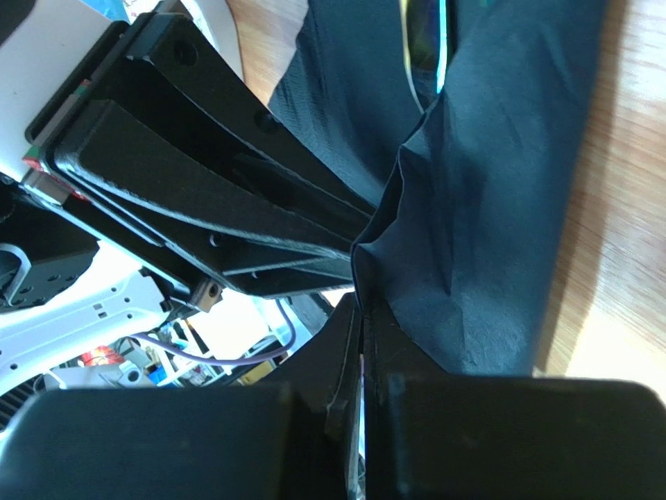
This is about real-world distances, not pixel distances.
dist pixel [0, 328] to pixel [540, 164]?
~49 cm.

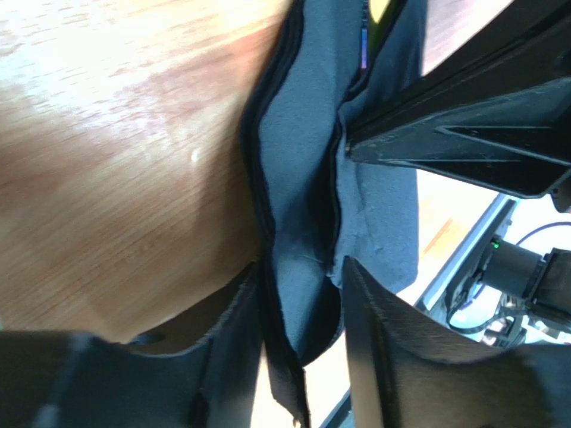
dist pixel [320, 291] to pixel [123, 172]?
~11 cm.

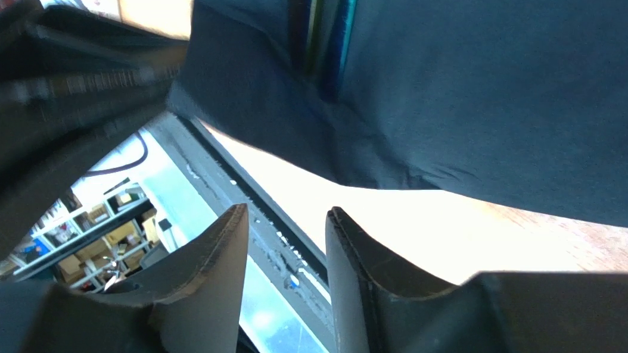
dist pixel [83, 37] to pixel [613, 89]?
~18 cm.

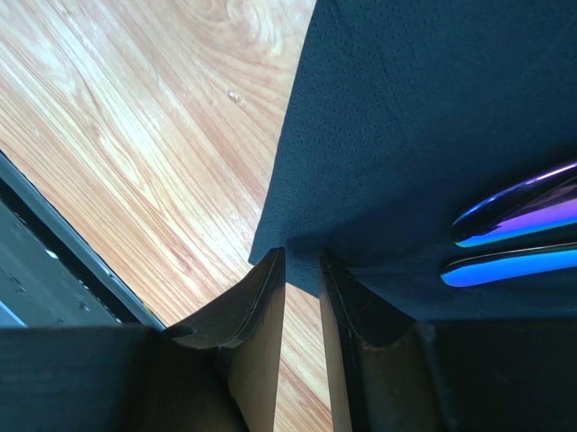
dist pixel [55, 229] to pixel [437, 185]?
~22 cm.

